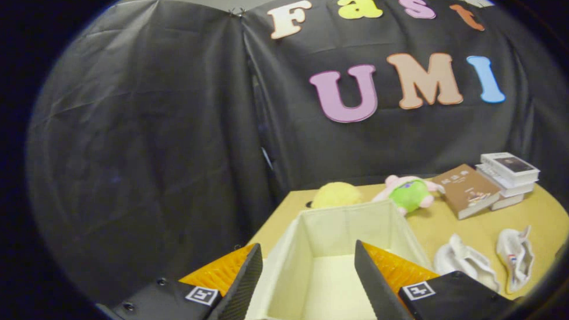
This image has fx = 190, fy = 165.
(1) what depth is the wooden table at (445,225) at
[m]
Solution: 0.337 metres
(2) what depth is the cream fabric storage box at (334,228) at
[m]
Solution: 0.357 metres
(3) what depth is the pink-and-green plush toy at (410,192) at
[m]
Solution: 0.430 metres
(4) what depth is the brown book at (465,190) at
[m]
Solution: 0.381 metres
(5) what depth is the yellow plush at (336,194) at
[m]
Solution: 0.540 metres
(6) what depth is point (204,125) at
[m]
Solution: 0.725 metres
